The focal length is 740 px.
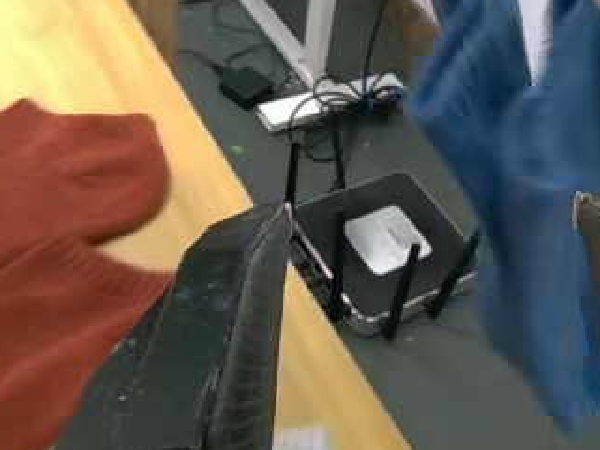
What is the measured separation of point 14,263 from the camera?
0.31 meters

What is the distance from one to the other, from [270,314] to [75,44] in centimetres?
38.3

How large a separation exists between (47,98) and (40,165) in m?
0.07

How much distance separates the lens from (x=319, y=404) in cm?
28.9

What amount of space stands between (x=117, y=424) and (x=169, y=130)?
1.073ft

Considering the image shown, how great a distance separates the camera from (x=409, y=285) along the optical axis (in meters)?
1.04

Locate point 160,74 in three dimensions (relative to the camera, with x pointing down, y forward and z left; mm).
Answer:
(-85, 413, 78)

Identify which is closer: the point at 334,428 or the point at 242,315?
the point at 242,315

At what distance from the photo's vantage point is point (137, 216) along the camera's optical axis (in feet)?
1.10

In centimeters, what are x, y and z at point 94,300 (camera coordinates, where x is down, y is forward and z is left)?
(2.9, 30.0, 7.9)

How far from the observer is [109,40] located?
1.427 ft

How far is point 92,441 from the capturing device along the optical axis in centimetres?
6.5

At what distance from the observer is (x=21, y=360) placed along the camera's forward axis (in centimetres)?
27.8

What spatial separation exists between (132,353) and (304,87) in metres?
1.34

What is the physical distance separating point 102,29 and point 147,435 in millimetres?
415

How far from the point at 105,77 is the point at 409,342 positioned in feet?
2.49

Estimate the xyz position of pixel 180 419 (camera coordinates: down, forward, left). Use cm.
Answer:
(1.6, 6.4, 1.0)

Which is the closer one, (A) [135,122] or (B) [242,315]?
(B) [242,315]

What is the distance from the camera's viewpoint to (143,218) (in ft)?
1.11

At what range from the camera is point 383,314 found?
1047 millimetres
